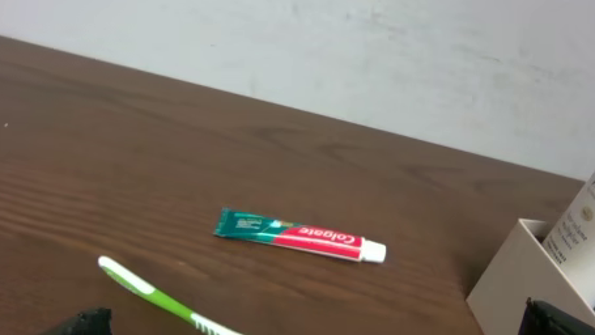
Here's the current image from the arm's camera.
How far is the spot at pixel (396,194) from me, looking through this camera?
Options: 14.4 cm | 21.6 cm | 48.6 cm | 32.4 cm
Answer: 48.6 cm
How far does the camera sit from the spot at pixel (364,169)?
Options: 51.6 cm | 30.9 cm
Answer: 51.6 cm
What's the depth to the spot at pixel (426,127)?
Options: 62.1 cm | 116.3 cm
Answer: 62.1 cm
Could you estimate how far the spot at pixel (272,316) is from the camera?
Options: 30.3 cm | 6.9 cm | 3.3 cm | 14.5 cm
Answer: 30.3 cm
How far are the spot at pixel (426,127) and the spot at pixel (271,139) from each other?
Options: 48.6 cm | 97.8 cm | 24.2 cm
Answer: 24.2 cm
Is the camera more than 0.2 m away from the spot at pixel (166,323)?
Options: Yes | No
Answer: Yes
